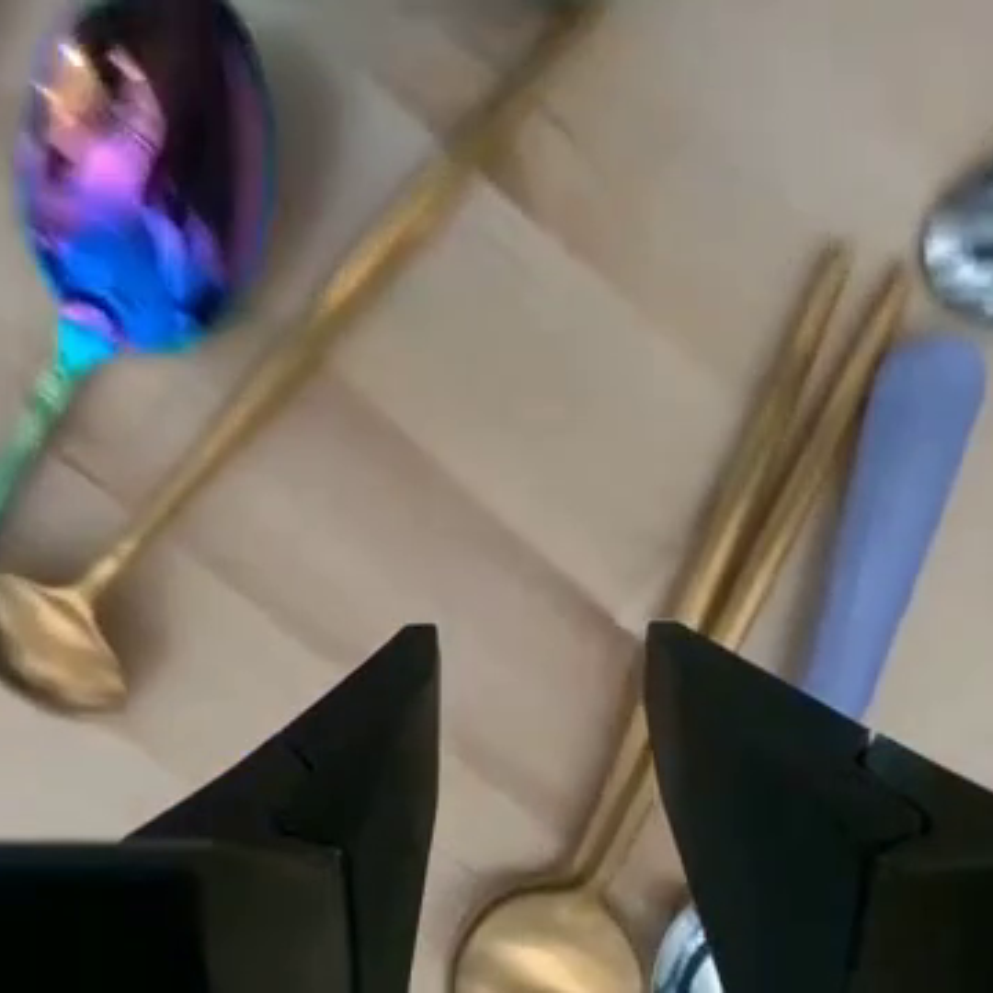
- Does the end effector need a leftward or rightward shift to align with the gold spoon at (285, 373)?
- Left
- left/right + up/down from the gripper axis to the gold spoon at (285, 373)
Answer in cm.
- Left: 4.4 cm, then up: 2.0 cm
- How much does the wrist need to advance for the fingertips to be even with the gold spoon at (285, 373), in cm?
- About 6.3 cm
